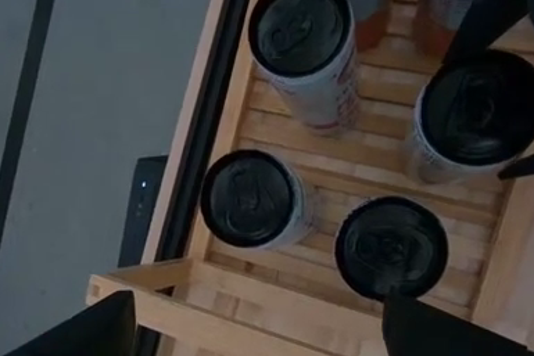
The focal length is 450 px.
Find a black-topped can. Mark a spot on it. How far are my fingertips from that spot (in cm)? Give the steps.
Where the fingertips would meet: pixel (272, 318), depth ≈ 11.0 cm
Black-topped can: pixel (391, 247), depth ≈ 22.5 cm
Ahead = object depth − fingertip depth = 22.5 − 11.0 = 11.5 cm
Right of the fingertips ≈ 7.1 cm
Down from the fingertips ≈ -1.5 cm
Distance = √(ahead² + right² + down²) = √(11.5² + 7.1² + (-1.5)²) = 13.6 cm
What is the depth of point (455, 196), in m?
0.356
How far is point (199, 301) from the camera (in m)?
0.427
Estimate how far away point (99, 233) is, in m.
1.372
